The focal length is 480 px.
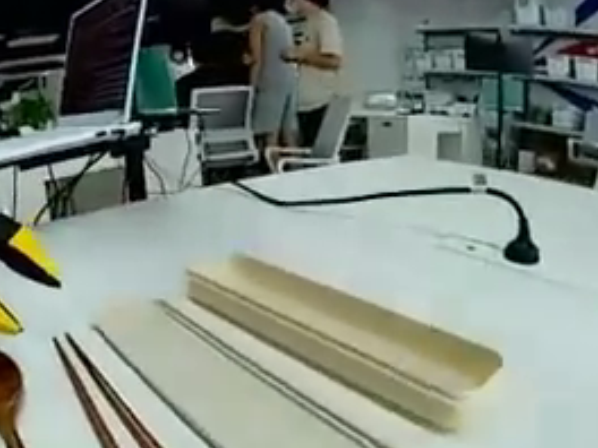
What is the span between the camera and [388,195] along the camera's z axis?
650 millimetres

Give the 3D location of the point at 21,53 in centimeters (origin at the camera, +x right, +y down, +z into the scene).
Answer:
(-332.6, -226.6, 496.9)

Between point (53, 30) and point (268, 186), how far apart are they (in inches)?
219.00

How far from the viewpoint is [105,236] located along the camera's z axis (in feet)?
1.768

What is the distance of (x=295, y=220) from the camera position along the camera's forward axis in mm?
577

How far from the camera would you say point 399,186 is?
79.0 cm

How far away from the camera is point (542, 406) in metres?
0.218

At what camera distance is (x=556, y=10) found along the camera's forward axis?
418.6 centimetres

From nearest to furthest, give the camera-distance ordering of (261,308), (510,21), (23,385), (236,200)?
(23,385) → (261,308) → (236,200) → (510,21)

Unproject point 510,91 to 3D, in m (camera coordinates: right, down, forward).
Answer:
(1.703, -1.098, 3.483)

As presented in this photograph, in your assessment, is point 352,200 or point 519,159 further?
point 519,159

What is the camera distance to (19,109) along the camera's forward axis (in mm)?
2761

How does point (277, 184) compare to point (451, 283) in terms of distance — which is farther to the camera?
point (277, 184)

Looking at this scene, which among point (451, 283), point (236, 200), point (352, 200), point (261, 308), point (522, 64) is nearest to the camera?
point (261, 308)

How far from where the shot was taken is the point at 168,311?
0.333 m

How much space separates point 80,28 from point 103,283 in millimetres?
653

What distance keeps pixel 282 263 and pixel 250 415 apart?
22.3 cm

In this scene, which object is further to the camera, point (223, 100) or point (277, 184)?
point (223, 100)

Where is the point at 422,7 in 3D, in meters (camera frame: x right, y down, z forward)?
(1.524, -2.630, 5.238)

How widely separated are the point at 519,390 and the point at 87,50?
833 mm

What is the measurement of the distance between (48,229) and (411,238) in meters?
0.468

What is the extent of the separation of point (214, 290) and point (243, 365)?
0.080 metres

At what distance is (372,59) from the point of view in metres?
5.741
